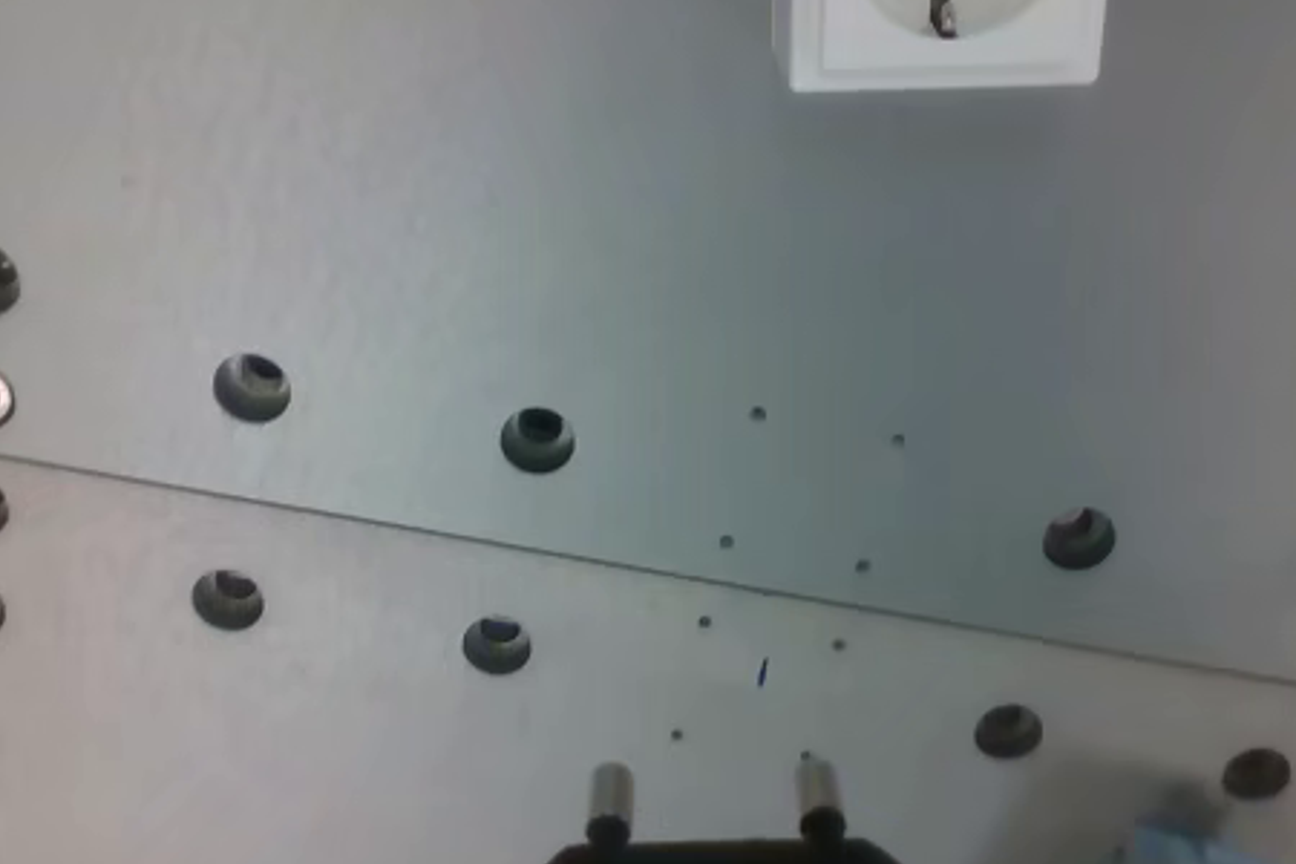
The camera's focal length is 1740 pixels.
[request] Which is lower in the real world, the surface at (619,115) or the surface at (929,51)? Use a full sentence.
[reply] Of the surface at (619,115) and the surface at (929,51), the surface at (619,115) is lower.
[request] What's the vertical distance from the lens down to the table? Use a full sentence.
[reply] The camera is 39.3 centimeters above the table.
